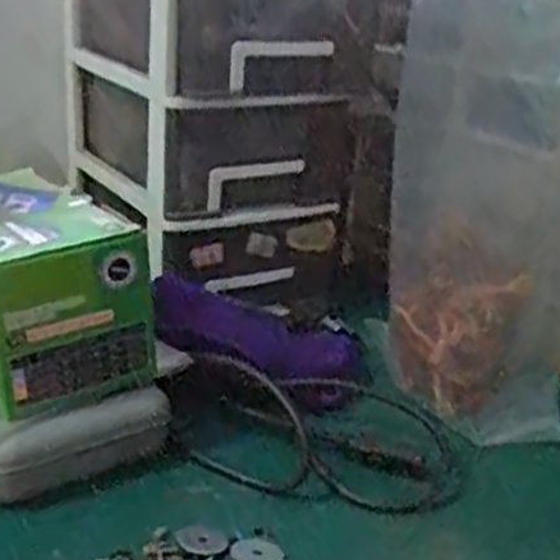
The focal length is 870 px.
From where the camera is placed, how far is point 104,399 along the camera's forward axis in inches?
20.76

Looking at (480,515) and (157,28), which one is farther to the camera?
(157,28)

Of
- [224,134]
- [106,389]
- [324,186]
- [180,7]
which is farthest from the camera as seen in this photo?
[324,186]

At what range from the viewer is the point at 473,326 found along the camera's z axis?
25.66 inches

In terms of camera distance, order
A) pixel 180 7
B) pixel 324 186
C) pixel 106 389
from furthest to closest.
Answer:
pixel 324 186, pixel 180 7, pixel 106 389

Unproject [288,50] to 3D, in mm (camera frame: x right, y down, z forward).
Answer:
(6, -174, 683)

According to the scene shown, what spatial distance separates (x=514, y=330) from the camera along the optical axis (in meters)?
0.636

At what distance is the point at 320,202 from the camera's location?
0.773 meters

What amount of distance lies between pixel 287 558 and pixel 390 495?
97mm

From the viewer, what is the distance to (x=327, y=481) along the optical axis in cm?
55.2

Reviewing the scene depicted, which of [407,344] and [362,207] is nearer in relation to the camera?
[407,344]

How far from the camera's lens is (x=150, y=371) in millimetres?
545

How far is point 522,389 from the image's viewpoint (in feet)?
2.133

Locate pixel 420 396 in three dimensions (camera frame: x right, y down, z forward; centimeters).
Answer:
(10.5, 8.8, 65.6)

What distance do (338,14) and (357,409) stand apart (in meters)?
0.307

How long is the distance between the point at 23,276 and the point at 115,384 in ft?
0.310

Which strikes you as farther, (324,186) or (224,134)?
(324,186)

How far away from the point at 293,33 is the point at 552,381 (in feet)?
1.080

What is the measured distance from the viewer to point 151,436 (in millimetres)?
545

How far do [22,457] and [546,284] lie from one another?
37.4cm

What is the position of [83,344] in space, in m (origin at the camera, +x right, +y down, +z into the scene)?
(-0.117, 0.038, 0.513)

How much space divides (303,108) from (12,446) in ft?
1.220

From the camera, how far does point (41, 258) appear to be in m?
0.481
